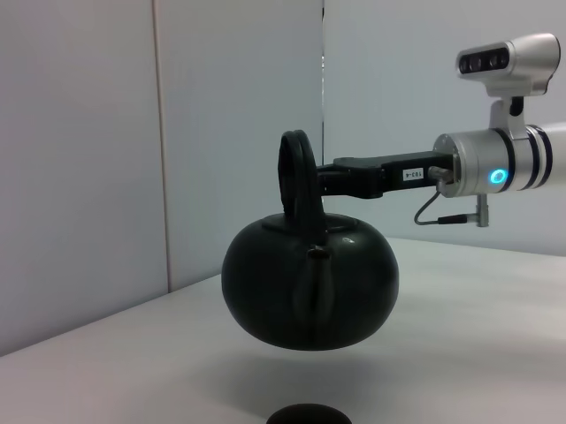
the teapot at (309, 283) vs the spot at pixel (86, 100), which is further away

spot at pixel (86, 100)

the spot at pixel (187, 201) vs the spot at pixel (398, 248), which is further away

spot at pixel (398, 248)

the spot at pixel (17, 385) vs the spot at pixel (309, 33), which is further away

spot at pixel (309, 33)

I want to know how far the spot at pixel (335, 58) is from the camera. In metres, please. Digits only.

0.924

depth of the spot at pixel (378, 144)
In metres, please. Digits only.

0.912

